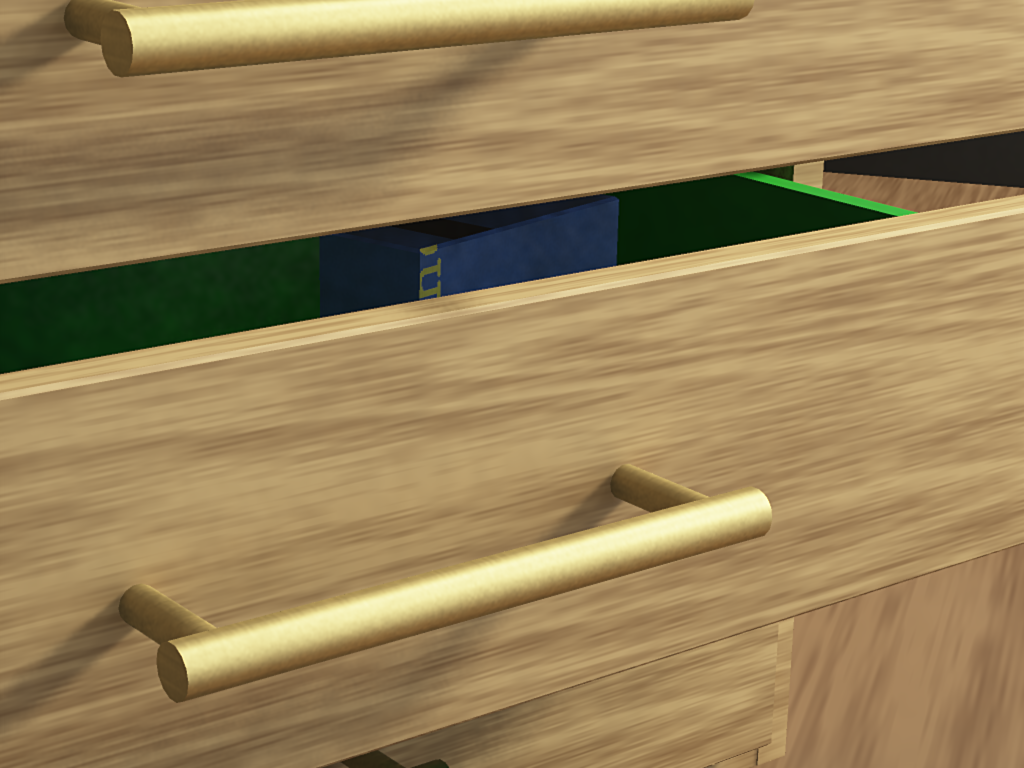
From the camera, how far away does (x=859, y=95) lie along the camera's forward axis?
52.3cm

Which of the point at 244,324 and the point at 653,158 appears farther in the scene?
the point at 244,324

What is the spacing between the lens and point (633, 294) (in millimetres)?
475

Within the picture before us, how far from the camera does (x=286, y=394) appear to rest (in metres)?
0.42

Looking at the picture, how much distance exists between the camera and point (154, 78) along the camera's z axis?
40.6 cm

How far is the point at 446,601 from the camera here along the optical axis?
0.42 meters

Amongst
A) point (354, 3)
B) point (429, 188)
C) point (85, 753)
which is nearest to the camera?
point (354, 3)

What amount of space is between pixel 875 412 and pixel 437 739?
164mm

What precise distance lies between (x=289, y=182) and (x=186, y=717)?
0.10 metres

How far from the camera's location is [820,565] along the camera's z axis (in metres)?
0.54

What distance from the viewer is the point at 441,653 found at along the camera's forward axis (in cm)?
46.6

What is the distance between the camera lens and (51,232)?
0.40 m

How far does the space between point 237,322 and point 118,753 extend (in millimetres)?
258

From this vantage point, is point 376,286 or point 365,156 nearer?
point 365,156

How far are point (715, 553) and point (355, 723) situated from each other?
0.329ft

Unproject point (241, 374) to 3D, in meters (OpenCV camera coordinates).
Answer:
(-0.050, -0.002, 0.417)

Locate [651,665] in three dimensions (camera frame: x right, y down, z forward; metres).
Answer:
(0.041, 0.084, 0.665)

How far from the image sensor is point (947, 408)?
0.55 meters

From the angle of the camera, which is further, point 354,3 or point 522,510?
point 522,510

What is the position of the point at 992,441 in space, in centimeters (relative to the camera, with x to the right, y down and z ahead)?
(12.1, 1.4, 56.5)

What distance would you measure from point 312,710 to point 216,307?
0.761ft

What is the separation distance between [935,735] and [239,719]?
372 mm

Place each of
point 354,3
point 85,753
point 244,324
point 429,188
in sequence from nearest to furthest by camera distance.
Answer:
1. point 354,3
2. point 85,753
3. point 429,188
4. point 244,324
